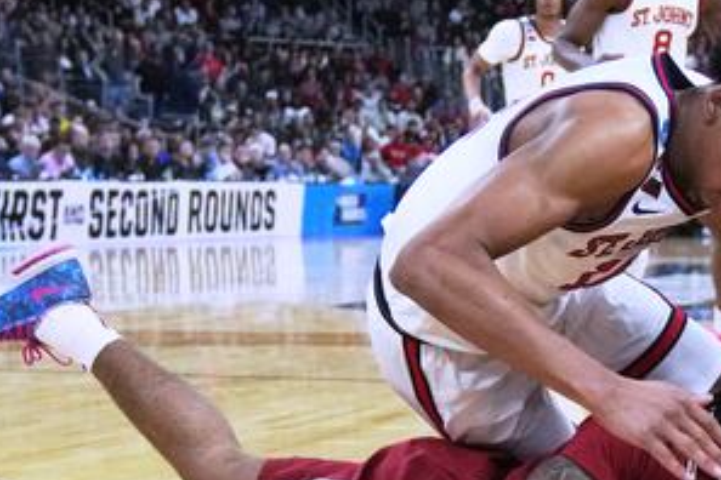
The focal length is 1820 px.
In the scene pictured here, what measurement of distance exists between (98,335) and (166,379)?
0.77 ft

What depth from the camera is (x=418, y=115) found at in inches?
1162

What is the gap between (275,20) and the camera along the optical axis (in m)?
31.4

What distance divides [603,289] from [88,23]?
22906 millimetres

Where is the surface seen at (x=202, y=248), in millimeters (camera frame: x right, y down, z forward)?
(-1746, 96, 20217)

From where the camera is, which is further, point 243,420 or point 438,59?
point 438,59

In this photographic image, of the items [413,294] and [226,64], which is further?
[226,64]

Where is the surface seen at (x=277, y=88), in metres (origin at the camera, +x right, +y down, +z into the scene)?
(-1.28, -2.36, 28.47)

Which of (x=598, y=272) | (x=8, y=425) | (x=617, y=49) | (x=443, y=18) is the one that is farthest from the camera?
(x=443, y=18)

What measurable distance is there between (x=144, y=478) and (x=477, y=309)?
253cm

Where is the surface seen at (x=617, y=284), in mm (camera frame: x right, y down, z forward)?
(637, 111, 4472)

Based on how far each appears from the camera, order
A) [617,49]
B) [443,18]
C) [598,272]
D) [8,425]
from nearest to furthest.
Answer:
[598,272] < [8,425] < [617,49] < [443,18]

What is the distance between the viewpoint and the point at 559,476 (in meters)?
3.58

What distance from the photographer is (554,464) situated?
3618 millimetres

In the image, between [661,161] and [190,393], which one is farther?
[190,393]

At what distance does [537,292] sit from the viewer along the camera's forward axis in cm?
402

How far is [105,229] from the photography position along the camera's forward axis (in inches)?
821

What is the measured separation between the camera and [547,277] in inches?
155

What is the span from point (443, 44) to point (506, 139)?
1181 inches

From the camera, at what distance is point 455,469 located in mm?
3882

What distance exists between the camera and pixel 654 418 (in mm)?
2988

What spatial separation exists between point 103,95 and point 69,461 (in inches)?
766

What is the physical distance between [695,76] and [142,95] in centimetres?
2231
